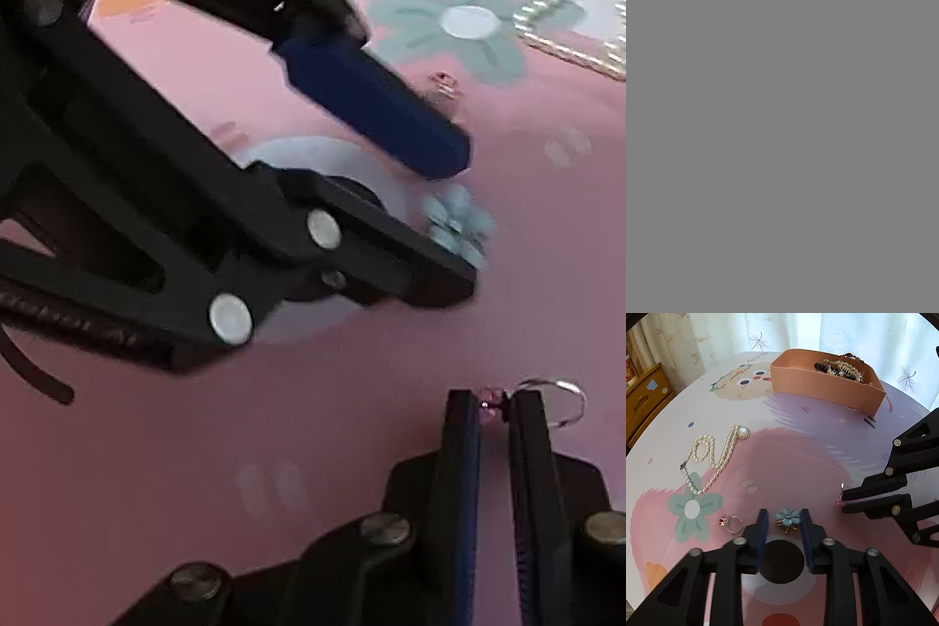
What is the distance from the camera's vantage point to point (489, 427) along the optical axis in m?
0.129

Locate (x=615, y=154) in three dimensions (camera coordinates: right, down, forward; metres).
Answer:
(0.086, -0.046, 0.156)

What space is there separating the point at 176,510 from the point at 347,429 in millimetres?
46

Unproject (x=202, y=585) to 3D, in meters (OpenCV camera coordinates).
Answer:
(-0.016, 0.035, 0.074)

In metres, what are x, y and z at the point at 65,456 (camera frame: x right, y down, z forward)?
(-0.068, 0.038, 0.151)

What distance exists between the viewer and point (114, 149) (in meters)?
0.090

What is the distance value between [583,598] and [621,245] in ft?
0.345

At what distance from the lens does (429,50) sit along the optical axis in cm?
19.3

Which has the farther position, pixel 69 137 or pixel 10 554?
pixel 10 554

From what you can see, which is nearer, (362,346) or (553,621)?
(553,621)

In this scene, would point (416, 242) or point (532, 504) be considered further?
point (416, 242)

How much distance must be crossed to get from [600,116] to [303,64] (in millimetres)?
97

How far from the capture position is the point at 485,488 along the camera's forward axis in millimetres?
123

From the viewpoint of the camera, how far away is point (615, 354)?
0.130m

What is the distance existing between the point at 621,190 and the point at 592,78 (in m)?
0.049

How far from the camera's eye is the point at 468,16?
0.198 metres

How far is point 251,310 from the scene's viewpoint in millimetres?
95

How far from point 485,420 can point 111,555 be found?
0.096 metres

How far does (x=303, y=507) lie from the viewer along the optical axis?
0.132 meters

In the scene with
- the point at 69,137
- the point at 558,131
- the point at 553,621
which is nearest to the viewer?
the point at 553,621

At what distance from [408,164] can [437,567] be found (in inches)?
4.31

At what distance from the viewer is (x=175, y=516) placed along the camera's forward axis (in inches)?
5.39

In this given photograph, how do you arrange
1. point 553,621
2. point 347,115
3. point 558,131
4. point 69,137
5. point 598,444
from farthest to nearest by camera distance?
point 558,131, point 347,115, point 598,444, point 69,137, point 553,621
